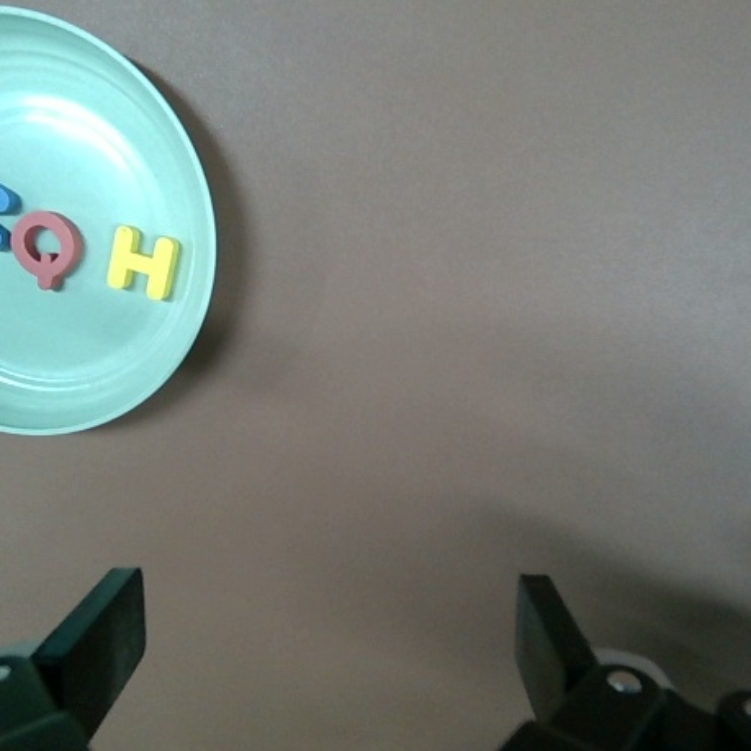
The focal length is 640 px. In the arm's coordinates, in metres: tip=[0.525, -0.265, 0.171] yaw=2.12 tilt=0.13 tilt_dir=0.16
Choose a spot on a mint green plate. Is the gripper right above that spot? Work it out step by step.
Mint green plate: at (8, 92)
Going straight down, the gripper lands at: (368, 412)
Gap right in the picture ≈ -0.173 m
Gap up in the picture ≈ 0.164 m
Picture right, in the arm's axes = (cos(yaw), sin(yaw)) = (cos(2.12), sin(2.12)) = (-0.522, 0.853)
Picture up, in the arm's axes = (-sin(yaw), cos(yaw)) = (-0.853, -0.522)
Move = gap right × picture right + gap up × picture up = -0.173 × (-0.522, 0.853) + 0.164 × (-0.853, -0.522) = (-0.050, -0.233) m
Target = tip + move = (0.525, -0.265) + (-0.050, -0.233) = (0.475, -0.498) m
Distance to move = √((-0.050)² + (-0.233)²) = 0.238 m
Lined up (within 0.02 m)? 0.238 ≥ 0.02, so no
